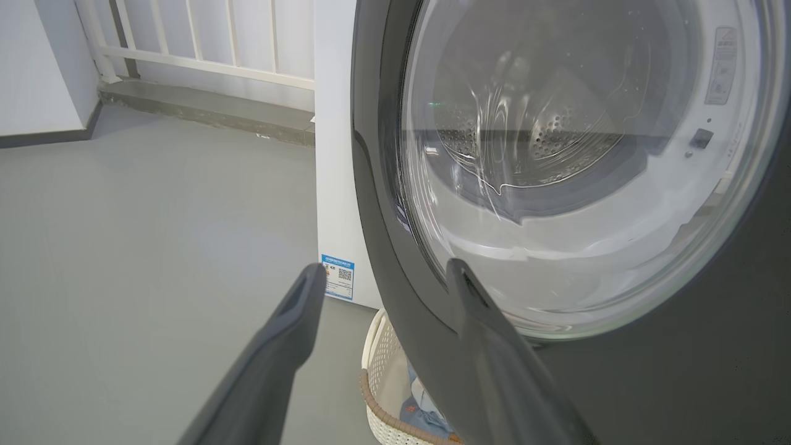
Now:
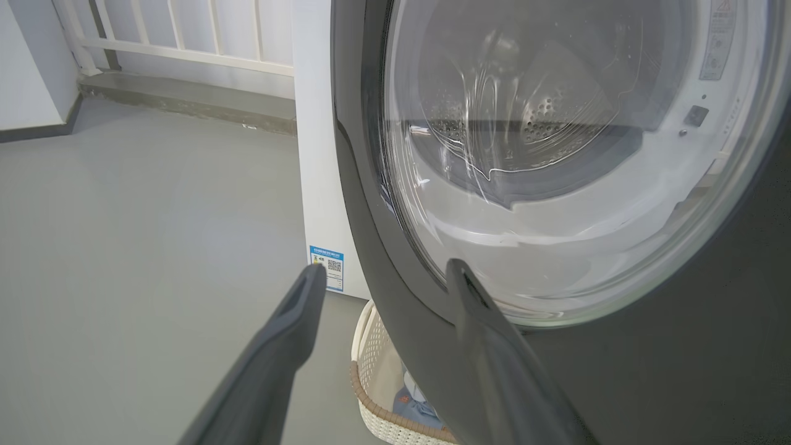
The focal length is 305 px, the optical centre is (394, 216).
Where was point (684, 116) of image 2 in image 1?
[690, 138]
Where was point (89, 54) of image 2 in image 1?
[110, 63]
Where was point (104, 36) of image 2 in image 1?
[125, 45]
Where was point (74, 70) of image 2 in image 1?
[95, 77]
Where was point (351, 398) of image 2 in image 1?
[361, 406]
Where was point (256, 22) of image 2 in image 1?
[273, 36]
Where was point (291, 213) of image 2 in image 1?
[302, 222]
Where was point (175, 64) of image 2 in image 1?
[192, 74]
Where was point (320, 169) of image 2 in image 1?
[335, 180]
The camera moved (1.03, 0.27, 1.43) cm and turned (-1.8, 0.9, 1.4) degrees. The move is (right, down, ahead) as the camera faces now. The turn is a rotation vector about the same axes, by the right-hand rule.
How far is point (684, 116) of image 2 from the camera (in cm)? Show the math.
Same point in image 1: (690, 138)
Lens distortion: too large to triangulate
Depth by eye ≈ 32.8 cm
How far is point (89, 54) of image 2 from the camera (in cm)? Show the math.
Same point in image 1: (110, 63)
Lens distortion: too large to triangulate
Depth by eye ≈ 115.3 cm
